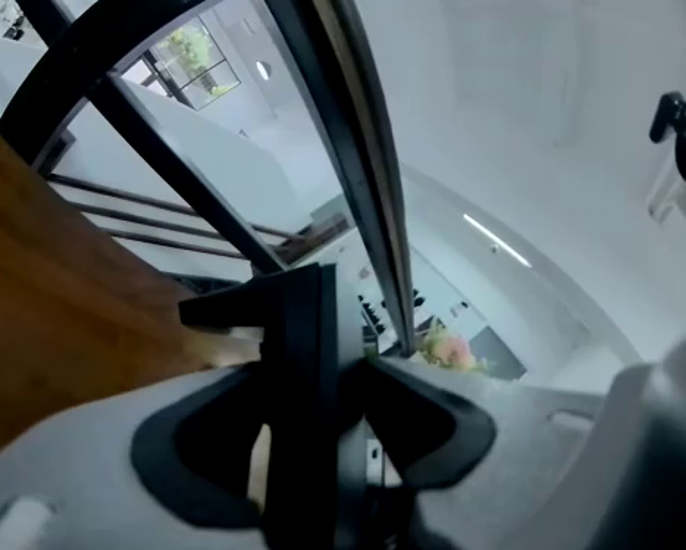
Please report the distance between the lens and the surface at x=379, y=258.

The depth of the surface at x=379, y=258 is 19.6in.

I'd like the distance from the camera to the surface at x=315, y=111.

Relative to the camera, the surface at x=315, y=111 sits at a depth of 9.1in.

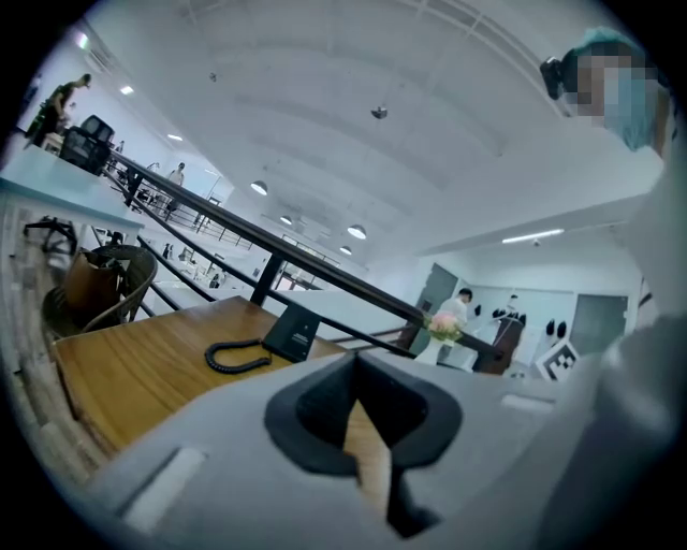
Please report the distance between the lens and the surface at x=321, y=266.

The depth of the surface at x=321, y=266 is 33.0in.

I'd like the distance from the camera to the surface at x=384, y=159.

Relative to the camera, the surface at x=384, y=159 sits at a depth of 133.2in.

